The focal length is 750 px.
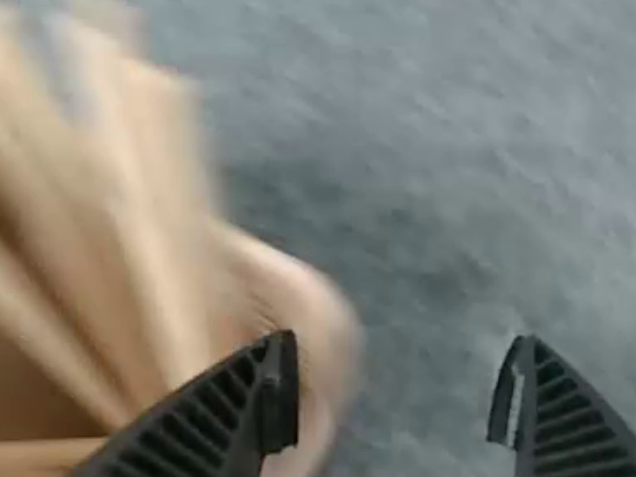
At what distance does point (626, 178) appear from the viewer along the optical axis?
1.081 feet

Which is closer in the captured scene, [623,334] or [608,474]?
[608,474]

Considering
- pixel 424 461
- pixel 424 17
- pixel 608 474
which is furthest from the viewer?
pixel 424 17

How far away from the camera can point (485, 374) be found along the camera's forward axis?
0.983 ft

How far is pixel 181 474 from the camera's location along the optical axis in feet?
0.32

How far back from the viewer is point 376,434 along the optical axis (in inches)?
11.49

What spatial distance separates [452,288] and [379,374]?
0.05m

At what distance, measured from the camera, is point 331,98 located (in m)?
0.33

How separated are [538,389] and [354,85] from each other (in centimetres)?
23.9

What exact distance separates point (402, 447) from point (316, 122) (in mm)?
142

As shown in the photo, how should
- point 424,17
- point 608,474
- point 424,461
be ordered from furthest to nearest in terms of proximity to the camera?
point 424,17 → point 424,461 → point 608,474

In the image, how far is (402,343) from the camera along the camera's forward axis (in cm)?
30.4

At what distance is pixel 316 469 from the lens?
11.34 inches

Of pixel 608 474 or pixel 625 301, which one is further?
pixel 625 301

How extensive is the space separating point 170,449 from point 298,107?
24.6 centimetres

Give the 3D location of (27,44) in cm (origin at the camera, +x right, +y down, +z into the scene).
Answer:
(-13.2, -8.8, 34.8)

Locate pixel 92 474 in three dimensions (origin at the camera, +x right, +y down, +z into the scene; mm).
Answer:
(-28, 29, 94)

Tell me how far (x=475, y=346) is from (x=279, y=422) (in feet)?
0.64

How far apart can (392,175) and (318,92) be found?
5.1 centimetres

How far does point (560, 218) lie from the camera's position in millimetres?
324

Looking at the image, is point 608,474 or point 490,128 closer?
point 608,474

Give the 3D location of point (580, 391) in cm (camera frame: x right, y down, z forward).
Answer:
(4.0, 2.3, 11.2)

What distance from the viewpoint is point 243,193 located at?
321 mm
